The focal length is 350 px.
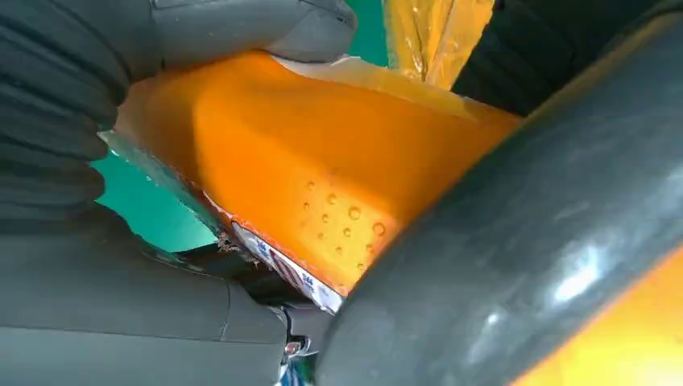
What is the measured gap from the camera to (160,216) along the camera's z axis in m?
0.386
